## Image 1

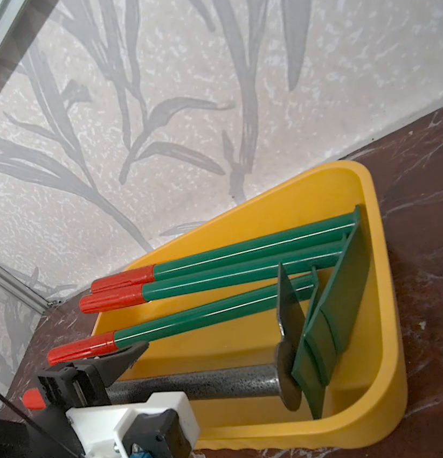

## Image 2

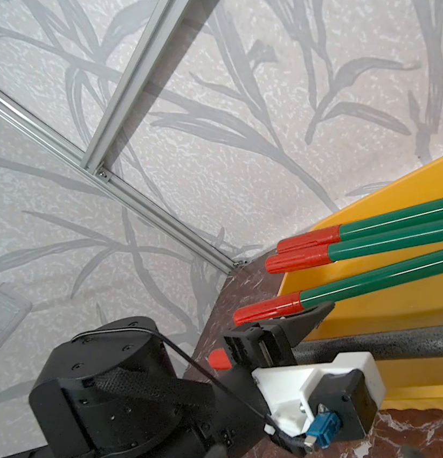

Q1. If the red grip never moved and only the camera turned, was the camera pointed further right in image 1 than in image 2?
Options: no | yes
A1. yes

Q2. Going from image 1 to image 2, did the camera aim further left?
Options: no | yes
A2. yes

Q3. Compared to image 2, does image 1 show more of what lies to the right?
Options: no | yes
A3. yes

